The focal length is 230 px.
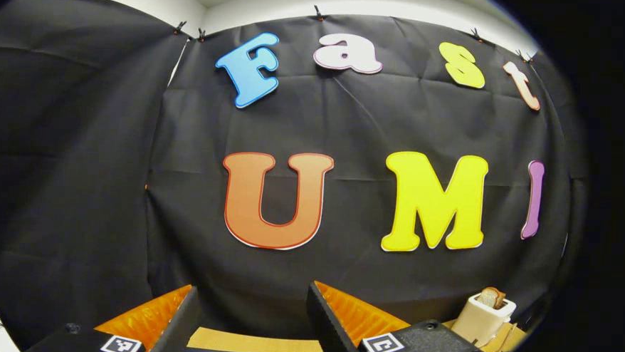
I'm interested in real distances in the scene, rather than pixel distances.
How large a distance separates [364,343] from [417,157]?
0.574 metres

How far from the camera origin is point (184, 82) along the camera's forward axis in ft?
2.291

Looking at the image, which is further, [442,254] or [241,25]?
[241,25]

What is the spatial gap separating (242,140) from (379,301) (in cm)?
65.3

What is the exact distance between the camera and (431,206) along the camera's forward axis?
53.7 cm

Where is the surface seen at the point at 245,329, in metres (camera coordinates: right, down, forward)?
(-0.175, 0.536, 0.523)

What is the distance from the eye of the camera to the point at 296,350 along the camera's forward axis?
46.1cm

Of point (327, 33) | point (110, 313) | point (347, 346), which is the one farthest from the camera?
point (327, 33)

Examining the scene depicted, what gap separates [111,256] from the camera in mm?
429

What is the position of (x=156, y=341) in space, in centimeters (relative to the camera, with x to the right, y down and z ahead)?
(-5.9, 7.9, 5.2)

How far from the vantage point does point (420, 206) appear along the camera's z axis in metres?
0.542

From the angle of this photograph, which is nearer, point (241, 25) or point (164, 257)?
point (164, 257)

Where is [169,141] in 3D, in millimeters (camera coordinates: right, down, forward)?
(-454, -139, 622)

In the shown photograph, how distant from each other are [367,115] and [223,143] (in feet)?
1.434

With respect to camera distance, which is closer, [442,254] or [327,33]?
[442,254]

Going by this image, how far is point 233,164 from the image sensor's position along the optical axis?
62.1cm

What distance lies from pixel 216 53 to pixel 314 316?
97.9cm

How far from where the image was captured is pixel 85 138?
0.397 meters

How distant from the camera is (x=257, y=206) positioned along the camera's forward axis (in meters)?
0.585

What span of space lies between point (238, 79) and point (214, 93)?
4.00 inches

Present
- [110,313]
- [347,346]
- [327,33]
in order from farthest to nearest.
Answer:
[327,33] → [110,313] → [347,346]

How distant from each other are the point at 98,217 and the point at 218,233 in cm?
37.8

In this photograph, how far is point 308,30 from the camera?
0.706 metres
